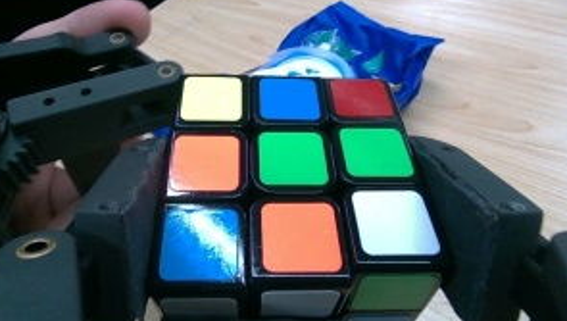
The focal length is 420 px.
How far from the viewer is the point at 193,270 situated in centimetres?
7.4

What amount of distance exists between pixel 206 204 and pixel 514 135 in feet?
0.871

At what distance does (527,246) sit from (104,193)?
7.0cm

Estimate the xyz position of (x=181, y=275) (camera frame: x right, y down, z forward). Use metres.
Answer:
(-0.018, 0.020, 0.074)

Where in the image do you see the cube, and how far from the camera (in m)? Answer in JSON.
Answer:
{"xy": [293, 189], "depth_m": 0.085}

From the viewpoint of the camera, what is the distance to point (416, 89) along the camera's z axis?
29.5 cm

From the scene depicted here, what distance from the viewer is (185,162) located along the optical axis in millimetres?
88

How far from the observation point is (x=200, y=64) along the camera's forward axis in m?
0.401

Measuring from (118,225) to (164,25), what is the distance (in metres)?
0.449

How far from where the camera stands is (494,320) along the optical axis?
0.246 feet

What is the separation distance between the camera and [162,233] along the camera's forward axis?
78 millimetres

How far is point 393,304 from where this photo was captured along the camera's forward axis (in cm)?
8.5

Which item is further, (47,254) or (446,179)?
(446,179)

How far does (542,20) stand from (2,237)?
411mm

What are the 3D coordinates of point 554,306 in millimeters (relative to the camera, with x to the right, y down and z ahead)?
(39, 21, 65)

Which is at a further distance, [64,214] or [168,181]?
[64,214]

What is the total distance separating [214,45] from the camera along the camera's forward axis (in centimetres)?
41.9

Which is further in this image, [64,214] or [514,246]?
[64,214]
